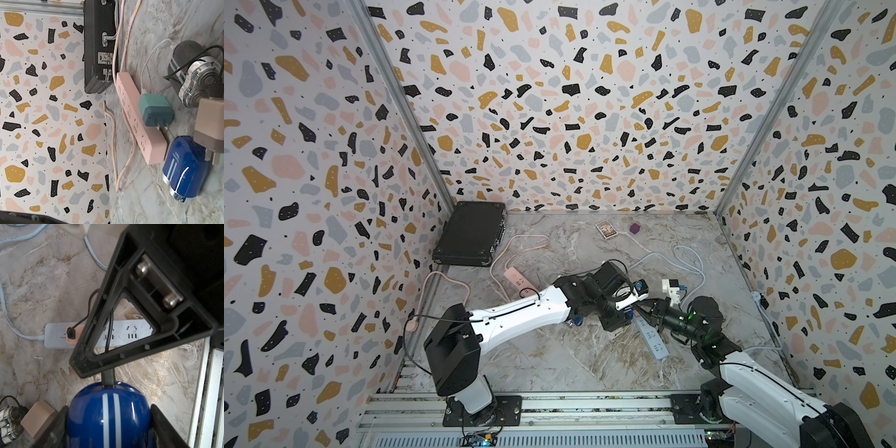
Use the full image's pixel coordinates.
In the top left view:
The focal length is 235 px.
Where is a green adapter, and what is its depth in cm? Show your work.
Location: (155, 110)
Edges: (139, 110), (173, 110)
Size in pixels = 173 − 139 = 34 px
Real size ≈ 4.8 cm
Depth = focal length × real size ÷ size in pixels = 235 × 4.8 ÷ 34 = 33.2 cm
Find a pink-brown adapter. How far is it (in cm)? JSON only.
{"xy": [219, 125], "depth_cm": 21.4}
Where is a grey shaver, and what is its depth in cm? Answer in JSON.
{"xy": [194, 75], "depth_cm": 24.2}
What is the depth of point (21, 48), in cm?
82.1
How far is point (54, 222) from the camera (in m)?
0.166
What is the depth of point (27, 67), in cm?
82.1
